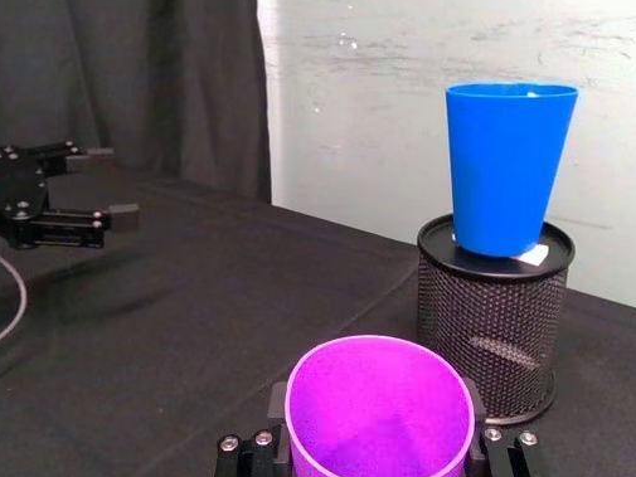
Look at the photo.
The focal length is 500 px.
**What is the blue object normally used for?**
holding drinks

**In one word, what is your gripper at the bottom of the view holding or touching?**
cup

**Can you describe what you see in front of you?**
A gripper at the bottom of the view has a purple cup between its fingers, with a blue cup on an upturned black mesh holder to the right and another gripper at the left over a dark cloth.

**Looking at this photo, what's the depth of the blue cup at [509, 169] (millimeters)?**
229 mm

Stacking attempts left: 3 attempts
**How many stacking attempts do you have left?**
I have 3 attempts left.

